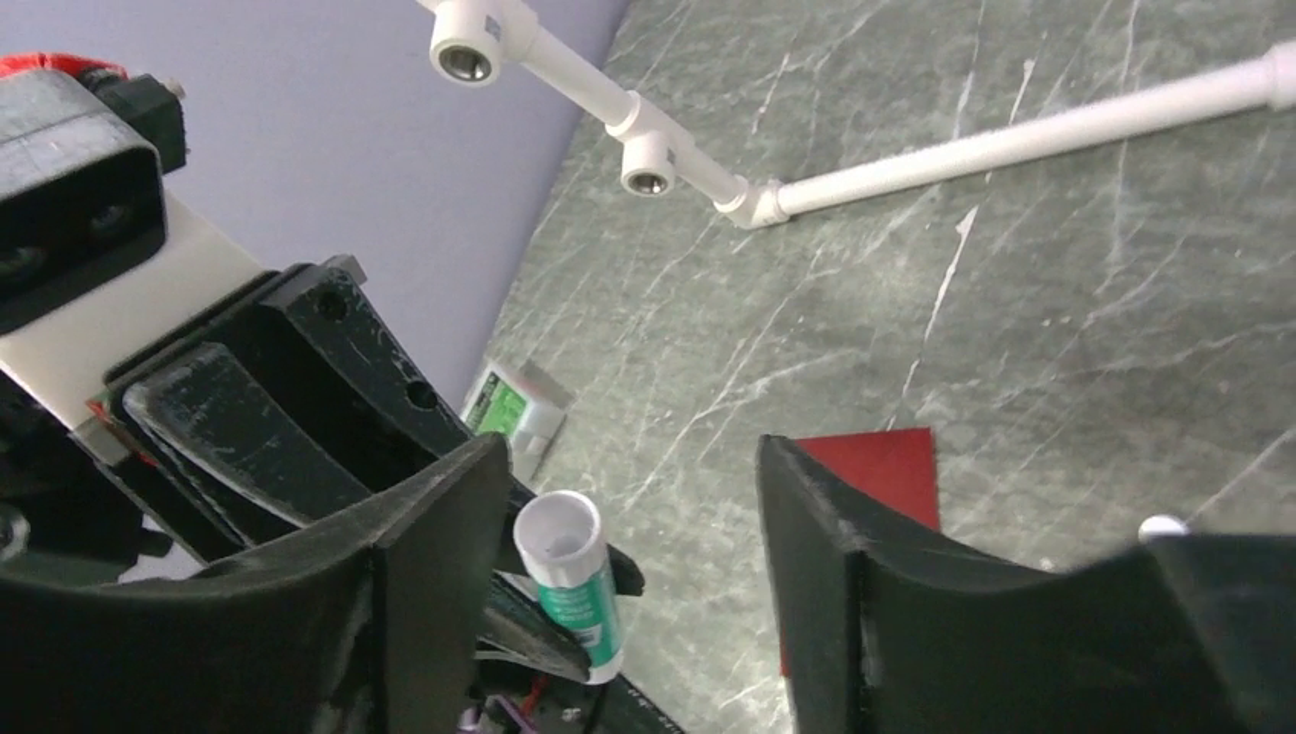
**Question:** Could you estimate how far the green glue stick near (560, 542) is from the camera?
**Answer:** around 15.2 centimeters

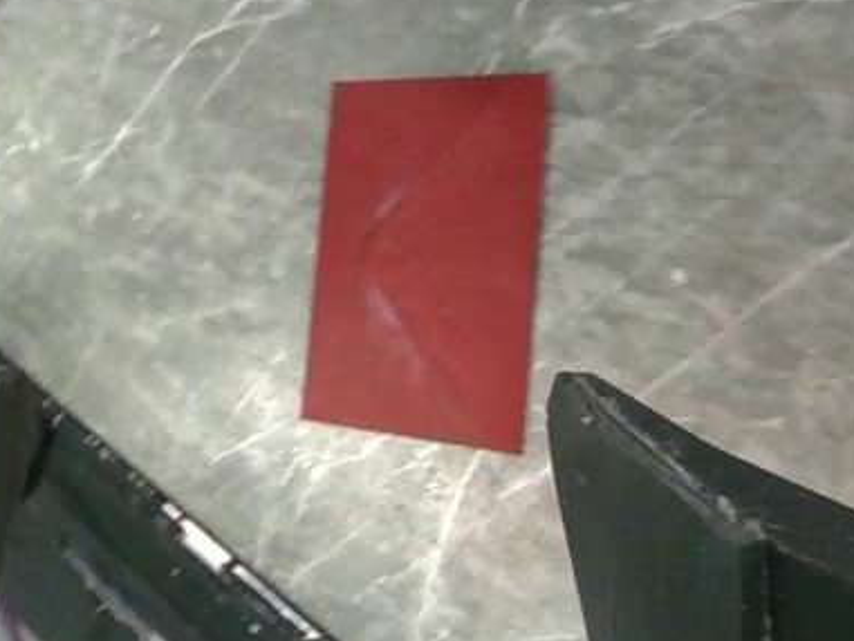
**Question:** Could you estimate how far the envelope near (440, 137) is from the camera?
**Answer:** around 44.5 centimeters

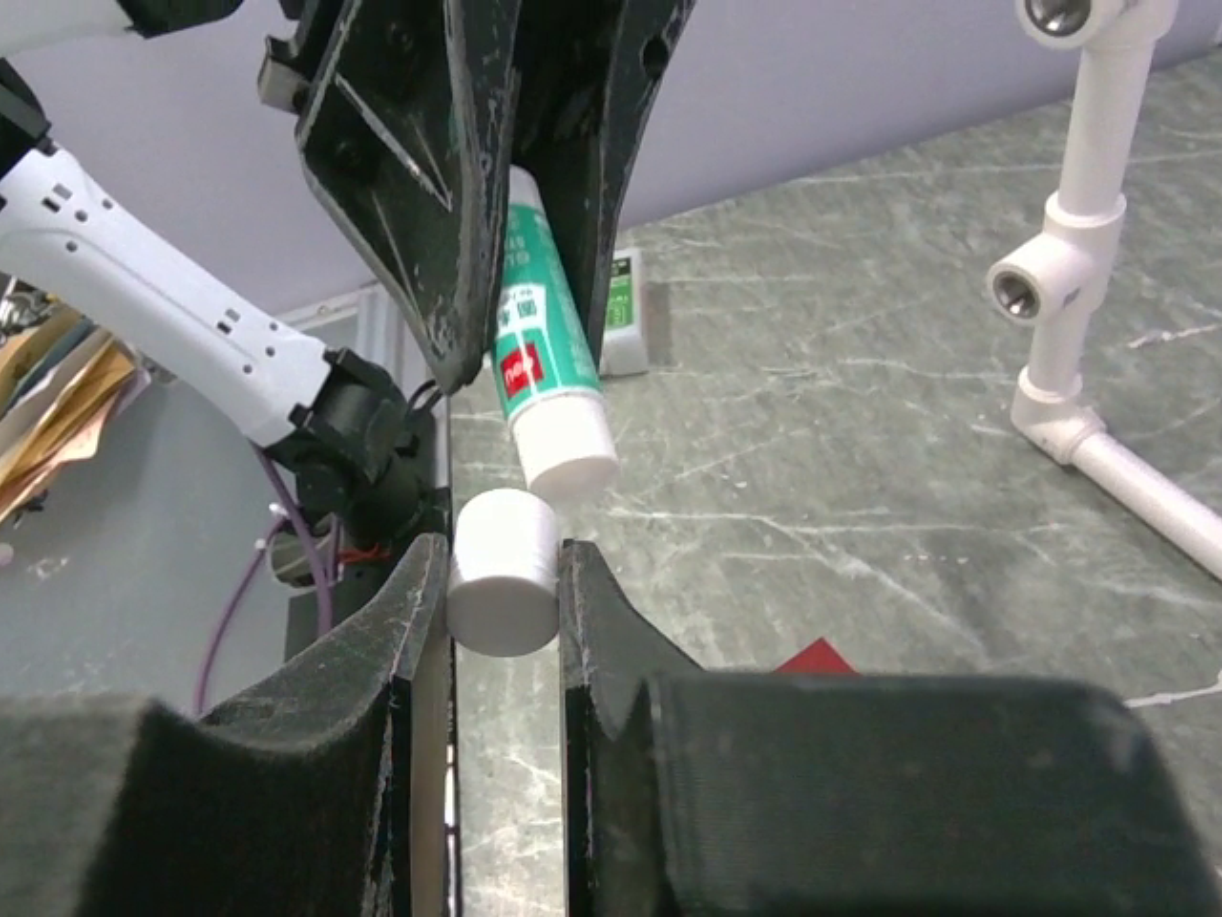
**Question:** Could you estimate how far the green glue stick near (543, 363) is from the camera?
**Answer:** around 15.4 centimeters

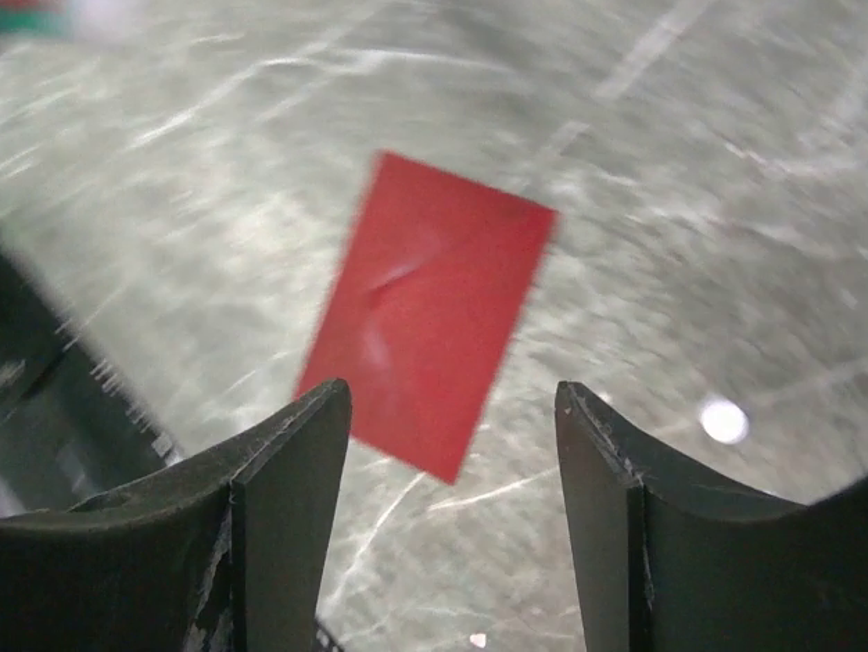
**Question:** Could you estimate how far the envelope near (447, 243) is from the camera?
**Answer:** around 33.9 centimeters

